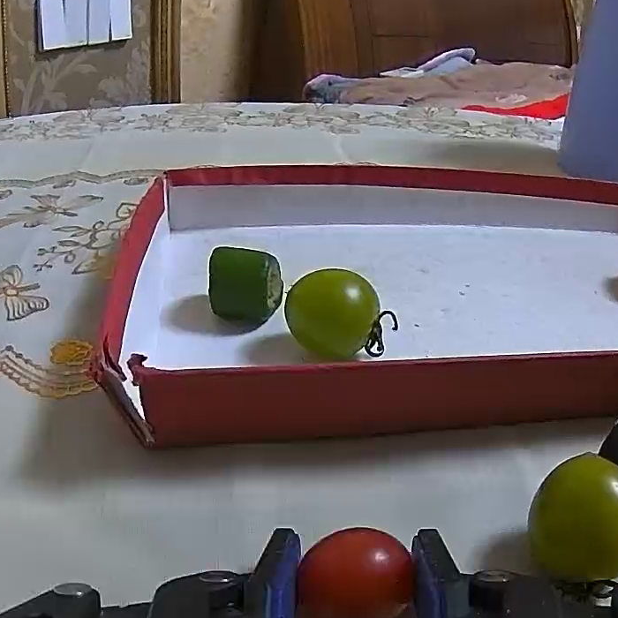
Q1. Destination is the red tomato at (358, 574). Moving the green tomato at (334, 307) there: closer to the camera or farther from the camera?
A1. closer

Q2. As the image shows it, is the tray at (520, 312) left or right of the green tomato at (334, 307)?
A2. right

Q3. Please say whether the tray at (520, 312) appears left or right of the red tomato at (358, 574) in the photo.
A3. right

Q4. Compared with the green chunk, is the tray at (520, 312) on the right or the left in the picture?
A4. right

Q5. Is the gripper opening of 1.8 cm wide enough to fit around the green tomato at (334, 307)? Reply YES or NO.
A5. NO

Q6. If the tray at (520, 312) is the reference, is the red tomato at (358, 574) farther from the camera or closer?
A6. closer

